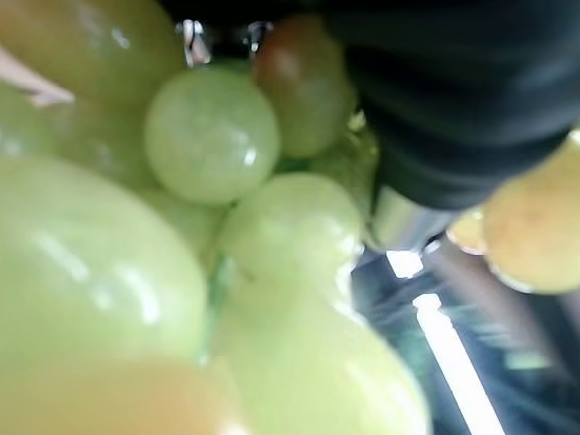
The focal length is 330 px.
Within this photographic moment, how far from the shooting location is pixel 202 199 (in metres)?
0.085

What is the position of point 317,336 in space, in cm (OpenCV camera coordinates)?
(0.5, 2.4, 6.5)

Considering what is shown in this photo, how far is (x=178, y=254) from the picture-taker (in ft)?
0.209

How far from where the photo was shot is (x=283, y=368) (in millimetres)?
65

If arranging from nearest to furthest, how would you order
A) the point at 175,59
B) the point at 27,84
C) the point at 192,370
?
the point at 192,370
the point at 175,59
the point at 27,84

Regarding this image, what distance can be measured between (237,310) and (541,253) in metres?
0.096

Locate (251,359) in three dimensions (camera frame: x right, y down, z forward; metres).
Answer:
(-0.008, 0.029, 0.066)

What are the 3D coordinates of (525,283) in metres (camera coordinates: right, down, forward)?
(0.080, 0.023, 0.114)

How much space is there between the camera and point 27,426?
46 millimetres

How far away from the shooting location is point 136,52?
2.71 inches

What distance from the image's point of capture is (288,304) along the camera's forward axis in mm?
68

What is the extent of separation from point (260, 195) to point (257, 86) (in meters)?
0.024

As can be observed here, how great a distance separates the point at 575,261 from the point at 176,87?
0.120 meters

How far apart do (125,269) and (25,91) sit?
0.192 meters

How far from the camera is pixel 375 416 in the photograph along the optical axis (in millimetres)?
62

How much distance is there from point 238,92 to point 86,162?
3.7 cm

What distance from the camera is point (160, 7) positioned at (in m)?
0.074

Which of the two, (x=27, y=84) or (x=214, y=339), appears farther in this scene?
(x=27, y=84)

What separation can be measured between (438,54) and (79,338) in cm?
7.1

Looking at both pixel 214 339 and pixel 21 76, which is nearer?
pixel 214 339

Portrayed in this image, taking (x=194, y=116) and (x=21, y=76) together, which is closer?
(x=194, y=116)

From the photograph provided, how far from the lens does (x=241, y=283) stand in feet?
0.235

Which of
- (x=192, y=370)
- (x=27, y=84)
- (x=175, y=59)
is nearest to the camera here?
(x=192, y=370)
